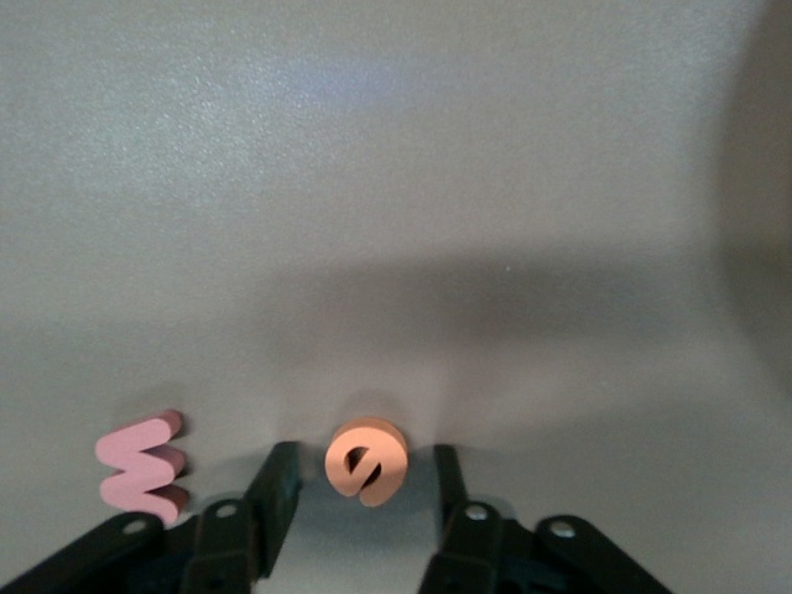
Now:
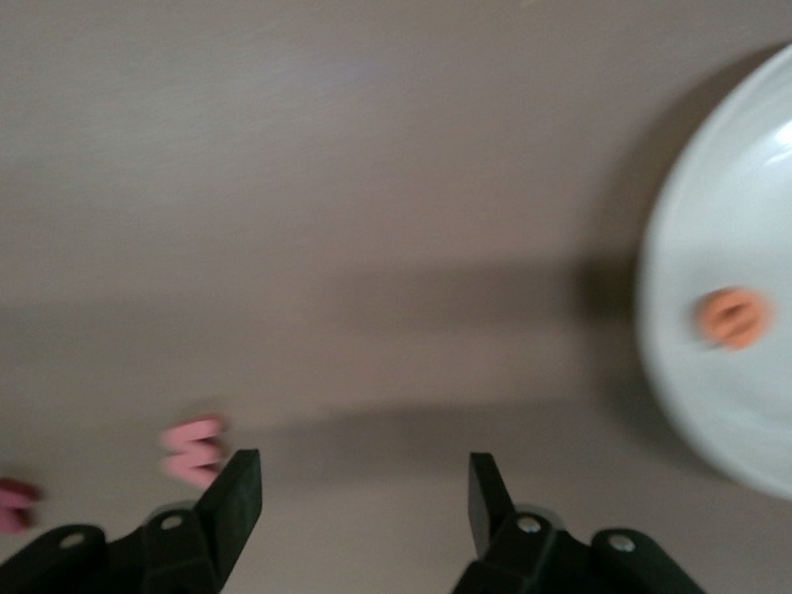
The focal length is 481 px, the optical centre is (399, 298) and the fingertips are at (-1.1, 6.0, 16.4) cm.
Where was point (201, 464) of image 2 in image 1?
[154, 483]
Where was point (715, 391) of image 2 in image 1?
out of view
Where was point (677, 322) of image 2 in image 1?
out of view
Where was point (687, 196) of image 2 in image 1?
out of view
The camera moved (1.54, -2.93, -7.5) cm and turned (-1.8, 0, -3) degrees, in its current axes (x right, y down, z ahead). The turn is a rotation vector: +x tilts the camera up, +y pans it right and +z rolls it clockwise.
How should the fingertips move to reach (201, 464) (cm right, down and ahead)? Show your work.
In image 1: (154, 483)
Lens distortion: small
Without the rotation = (154, 483) rotated by (1.8, 0, 3) degrees = (148, 453)
Shift in x = 148 - 201 = -53 px
Pixels from centre = 148 - 399 = -251 px
Depth = (focal length * move right - pixels from centre * move ahead) / shift = (481 * 1.54 - (-251) * (-7.5)) / (-53) = (740.74 - 1882.5) / (-53) = -1141.76 / (-53) = 21.5 cm
Right of the camera = (x - centre x) * depth / focal length = (201 - 399) * 21.5 / 481 = -8.9 cm
Down from the camera = (y - centre y) * depth / focal length = (464 - 298) * 21.5 / 481 = 7.4 cm
From the fingertips = (right, down, depth) - fingertips = (-8.9, 7.4, 21.5) - (-1.1, 6.0, 16.4) = (-7.8, 1.4, 5.1) cm
Between the fingers? no
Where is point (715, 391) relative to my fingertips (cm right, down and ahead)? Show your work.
In image 1: out of view, so can't triangulate
Estimated depth: about 21.3 cm
Right of the camera: about 14.2 cm
Down from the camera: about 4.2 cm
From the fingertips = (right, down, depth) - fingertips = (14.2, 4.2, 21.3) - (-1.1, 6.0, 16.4) = (15.3, -1.8, 4.9) cm
Between the fingers? no
